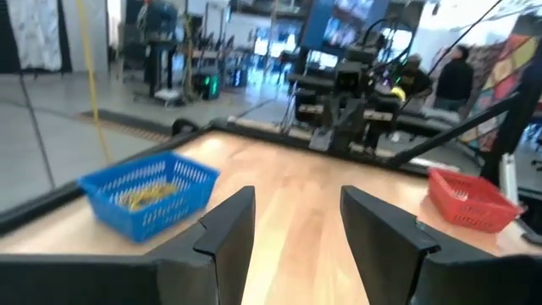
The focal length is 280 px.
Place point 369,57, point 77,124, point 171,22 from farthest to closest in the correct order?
point 171,22
point 77,124
point 369,57

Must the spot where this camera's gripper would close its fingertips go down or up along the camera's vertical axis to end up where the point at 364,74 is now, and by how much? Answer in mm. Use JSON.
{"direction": "up", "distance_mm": 167}

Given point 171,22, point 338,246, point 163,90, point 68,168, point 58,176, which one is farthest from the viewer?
point 163,90

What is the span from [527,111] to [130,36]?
5.316 m

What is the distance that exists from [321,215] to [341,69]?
265mm

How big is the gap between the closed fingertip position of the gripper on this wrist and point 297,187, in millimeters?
431

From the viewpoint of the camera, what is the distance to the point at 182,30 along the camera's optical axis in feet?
14.427

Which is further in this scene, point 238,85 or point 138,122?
point 238,85

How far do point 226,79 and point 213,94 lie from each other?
42.1 centimetres

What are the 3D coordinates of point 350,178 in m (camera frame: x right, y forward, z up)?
(0.173, 0.618, -0.052)

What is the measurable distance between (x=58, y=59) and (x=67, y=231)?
5.973 m

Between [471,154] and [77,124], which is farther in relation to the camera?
[471,154]

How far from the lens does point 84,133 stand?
278.4 cm

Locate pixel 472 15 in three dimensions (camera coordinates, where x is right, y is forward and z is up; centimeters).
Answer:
(296.0, 402.2, 207.0)

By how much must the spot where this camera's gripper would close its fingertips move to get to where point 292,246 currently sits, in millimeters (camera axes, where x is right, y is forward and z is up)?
(16, 258, -104)

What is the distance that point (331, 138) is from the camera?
2.462 feet

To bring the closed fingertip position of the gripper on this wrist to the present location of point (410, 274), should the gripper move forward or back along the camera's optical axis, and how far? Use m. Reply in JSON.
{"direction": "back", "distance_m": 0.048}

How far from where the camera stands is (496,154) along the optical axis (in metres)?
0.629

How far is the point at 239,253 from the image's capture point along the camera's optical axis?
7.9 centimetres

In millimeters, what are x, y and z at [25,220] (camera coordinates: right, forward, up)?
(-298, 327, -79)

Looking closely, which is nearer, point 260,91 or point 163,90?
point 163,90

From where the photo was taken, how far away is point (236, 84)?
5.303m

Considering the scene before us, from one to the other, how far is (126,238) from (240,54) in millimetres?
5151

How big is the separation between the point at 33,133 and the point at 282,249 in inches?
126.00

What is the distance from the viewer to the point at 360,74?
490 mm

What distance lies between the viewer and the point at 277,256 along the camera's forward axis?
34.7cm

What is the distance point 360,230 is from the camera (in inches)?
3.42
